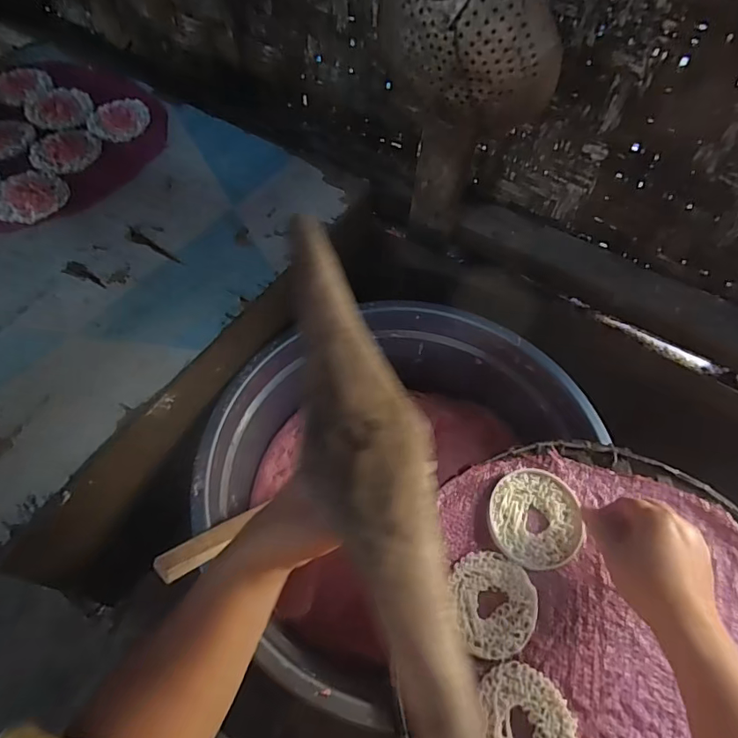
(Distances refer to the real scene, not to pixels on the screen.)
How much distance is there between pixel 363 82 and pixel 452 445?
55.3cm

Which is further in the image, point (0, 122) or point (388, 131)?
point (388, 131)

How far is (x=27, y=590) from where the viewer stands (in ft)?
4.023

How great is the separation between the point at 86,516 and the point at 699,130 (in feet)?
2.452

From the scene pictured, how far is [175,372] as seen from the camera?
0.445m

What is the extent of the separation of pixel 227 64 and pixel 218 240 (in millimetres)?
470

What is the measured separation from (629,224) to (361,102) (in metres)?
0.438

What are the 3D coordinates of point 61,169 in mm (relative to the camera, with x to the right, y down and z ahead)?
(-363, -235, 580)

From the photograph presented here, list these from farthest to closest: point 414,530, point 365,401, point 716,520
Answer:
point 716,520
point 365,401
point 414,530

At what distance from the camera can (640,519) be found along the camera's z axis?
0.380 metres

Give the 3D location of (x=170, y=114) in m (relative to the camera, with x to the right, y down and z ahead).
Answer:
(-0.263, -0.337, 0.651)

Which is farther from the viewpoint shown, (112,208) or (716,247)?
(716,247)

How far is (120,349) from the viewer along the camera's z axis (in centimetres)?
46.6

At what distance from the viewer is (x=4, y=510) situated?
0.370 m

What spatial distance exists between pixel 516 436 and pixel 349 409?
40.8 centimetres

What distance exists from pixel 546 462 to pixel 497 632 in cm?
16.3

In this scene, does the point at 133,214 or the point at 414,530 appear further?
the point at 133,214

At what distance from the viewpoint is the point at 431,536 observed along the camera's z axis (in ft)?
0.759

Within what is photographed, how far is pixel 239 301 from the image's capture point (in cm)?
49.2

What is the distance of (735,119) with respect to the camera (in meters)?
0.537

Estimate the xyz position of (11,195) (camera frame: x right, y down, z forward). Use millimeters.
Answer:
(-391, -189, 538)

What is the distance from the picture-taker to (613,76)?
0.567 m

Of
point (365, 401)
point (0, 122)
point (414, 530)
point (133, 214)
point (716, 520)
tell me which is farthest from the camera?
point (0, 122)
